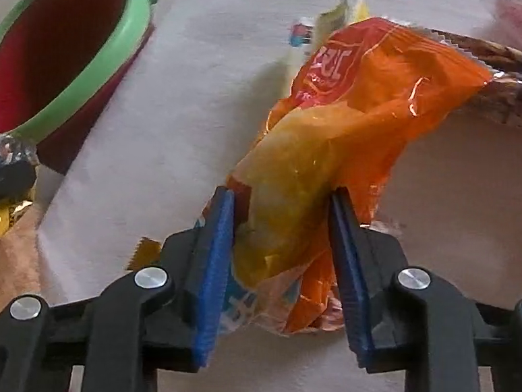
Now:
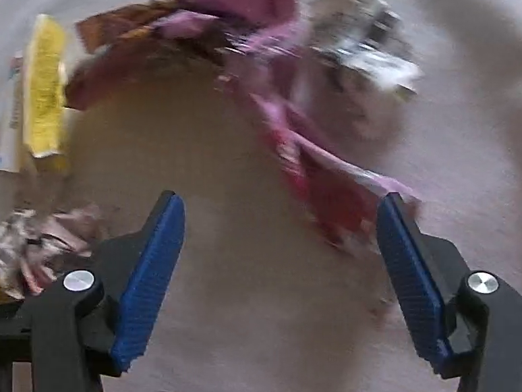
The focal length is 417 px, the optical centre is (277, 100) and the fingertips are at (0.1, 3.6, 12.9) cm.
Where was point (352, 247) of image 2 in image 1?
out of view
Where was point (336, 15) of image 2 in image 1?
out of view
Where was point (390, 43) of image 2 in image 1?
out of view
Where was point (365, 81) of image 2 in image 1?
out of view
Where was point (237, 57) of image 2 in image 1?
out of view
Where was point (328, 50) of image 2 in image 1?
out of view
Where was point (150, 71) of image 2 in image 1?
[476, 109]
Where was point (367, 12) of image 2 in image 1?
out of view
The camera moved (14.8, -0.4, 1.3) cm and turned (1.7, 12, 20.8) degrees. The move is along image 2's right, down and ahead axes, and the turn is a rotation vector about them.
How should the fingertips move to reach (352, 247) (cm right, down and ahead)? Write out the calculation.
In image 1: out of view, so can't triangulate
Depth: about 18.3 cm
Right of the camera: about 3.5 cm
Down from the camera: about 6.8 cm
From the fingertips = (right, down, depth) - fingertips = (3.5, 6.8, 18.3) - (0.1, 3.6, 12.9) = (3.4, 3.2, 5.4) cm
Between the fingers? no
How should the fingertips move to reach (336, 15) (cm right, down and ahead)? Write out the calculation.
In image 1: out of view, so can't triangulate
Depth: about 21.5 cm
Right of the camera = (x - centre x) * depth / focal length = (336 - 277) * 21.5 / 417 = 3.0 cm
Down from the camera = (y - centre y) * depth / focal length = (15 - 100) * 21.5 / 417 = -4.4 cm
From the fingertips = (right, down, depth) - fingertips = (3.0, -4.4, 21.5) - (0.1, 3.6, 12.9) = (2.9, -8.0, 8.6) cm
Between the fingers? no
